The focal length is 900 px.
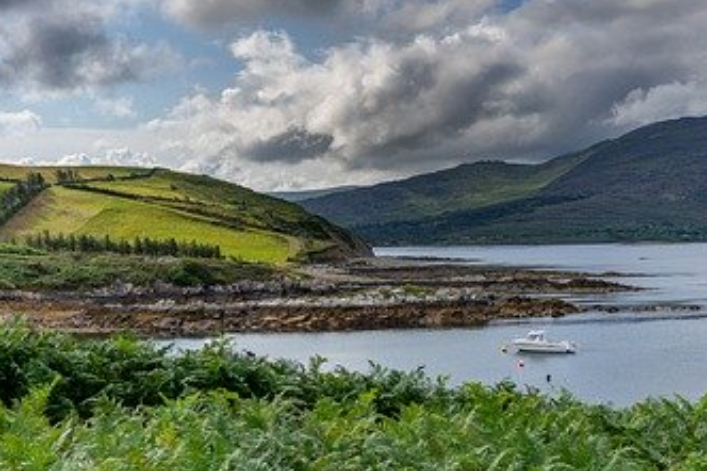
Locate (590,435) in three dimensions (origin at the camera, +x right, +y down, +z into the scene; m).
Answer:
(2.27, 1.91, 8.57)

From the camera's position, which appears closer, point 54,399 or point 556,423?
point 556,423

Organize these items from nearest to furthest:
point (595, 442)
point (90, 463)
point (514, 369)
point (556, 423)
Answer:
point (90, 463) → point (595, 442) → point (556, 423) → point (514, 369)

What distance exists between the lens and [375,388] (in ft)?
46.5

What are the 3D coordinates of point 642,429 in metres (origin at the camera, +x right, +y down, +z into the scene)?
(3.26, 2.19, 10.10)

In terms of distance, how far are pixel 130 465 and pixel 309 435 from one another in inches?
94.0

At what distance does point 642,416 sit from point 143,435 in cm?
610

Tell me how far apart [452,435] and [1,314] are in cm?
6765

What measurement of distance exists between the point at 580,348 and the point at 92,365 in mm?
50873

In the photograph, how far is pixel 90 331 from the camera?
203 feet

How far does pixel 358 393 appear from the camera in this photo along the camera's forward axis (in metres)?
13.8

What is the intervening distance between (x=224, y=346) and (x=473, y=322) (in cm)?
6138

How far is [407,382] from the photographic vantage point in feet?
49.0

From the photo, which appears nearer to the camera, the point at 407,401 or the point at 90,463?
the point at 90,463

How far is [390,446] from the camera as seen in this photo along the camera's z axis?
7385mm

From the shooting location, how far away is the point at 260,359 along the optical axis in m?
15.2

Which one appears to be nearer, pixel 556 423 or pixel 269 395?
pixel 556 423

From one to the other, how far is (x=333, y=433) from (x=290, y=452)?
95cm

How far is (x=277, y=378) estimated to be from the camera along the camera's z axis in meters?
14.2

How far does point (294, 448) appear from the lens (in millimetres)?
7503

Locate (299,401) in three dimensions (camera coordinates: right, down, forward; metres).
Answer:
(-0.77, 2.40, 13.08)

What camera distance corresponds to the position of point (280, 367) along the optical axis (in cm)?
1478

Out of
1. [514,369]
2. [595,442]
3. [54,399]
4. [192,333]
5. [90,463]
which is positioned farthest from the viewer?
[192,333]
